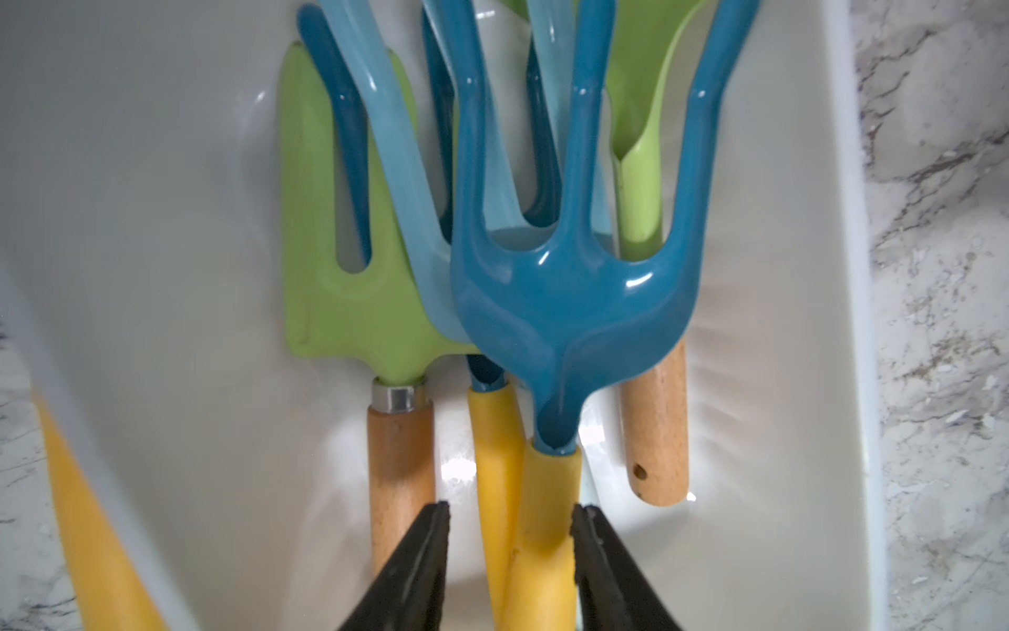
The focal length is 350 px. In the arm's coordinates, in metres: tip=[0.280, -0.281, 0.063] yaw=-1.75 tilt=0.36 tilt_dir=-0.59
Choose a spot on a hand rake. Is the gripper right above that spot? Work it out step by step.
Hand rake: at (567, 305)
Going straight down, the gripper lands at: (498, 474)
Gap right in the picture ≈ 0.016 m
Gap up in the picture ≈ 0.054 m
Picture right, in the arm's axes = (cos(yaw), sin(yaw)) = (cos(-1.75), sin(-1.75)) = (-0.178, -0.984)
Picture up, in the arm's axes = (-sin(yaw), cos(yaw)) = (0.984, -0.178)
Move = gap right × picture right + gap up × picture up = 0.016 × (-0.178, -0.984) + 0.054 × (0.984, -0.178) = (0.050, -0.025) m
Goal = tip + move = (0.280, -0.281) + (0.050, -0.025) = (0.330, -0.306) m
Length of the move = √(0.050² + (-0.025)²) = 0.056 m
Lined up (within 0.02 m)? 0.056 ≥ 0.02, so no
